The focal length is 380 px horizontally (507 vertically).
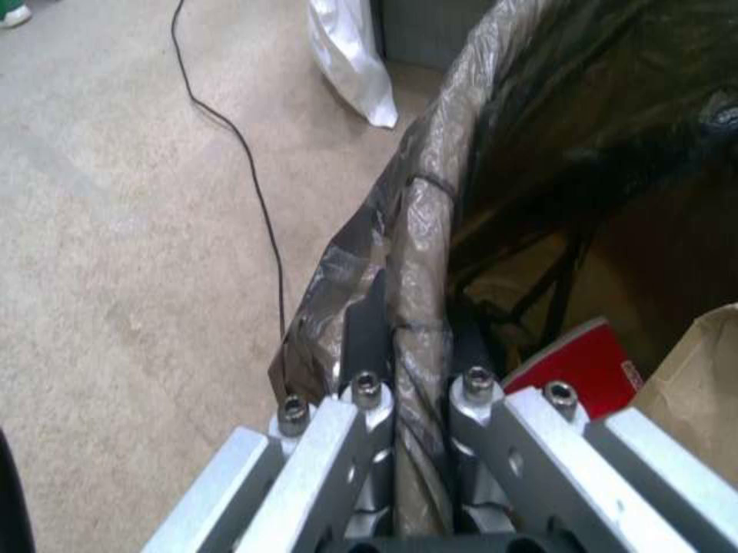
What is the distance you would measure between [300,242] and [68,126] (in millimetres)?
675

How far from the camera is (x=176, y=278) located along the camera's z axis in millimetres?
652

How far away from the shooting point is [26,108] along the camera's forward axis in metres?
0.945

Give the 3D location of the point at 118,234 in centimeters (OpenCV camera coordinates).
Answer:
(-47.6, -6.2, 71.1)

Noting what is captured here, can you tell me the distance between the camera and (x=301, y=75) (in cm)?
92.9

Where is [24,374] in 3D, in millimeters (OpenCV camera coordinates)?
(-536, 113, 582)

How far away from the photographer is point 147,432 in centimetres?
52.6

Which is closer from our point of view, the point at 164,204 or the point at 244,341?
the point at 244,341

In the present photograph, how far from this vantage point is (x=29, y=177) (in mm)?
810

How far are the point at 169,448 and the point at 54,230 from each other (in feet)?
1.545

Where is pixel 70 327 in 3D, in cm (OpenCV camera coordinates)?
(-49.3, 6.2, 61.7)

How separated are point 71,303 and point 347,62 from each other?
23.75 inches

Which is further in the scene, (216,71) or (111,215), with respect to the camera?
(216,71)

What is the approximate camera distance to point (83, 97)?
3.121ft

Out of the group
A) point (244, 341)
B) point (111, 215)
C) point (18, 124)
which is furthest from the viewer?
point (18, 124)

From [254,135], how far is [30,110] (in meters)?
0.617

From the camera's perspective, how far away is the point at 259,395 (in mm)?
542

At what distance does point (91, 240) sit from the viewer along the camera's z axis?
2.325ft

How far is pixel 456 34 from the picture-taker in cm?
83.2

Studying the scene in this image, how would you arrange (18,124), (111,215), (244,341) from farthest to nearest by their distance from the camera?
(18,124)
(111,215)
(244,341)

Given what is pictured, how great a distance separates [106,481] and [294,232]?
392 millimetres

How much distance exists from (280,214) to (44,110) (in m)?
0.720

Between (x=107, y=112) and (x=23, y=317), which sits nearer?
(x=23, y=317)
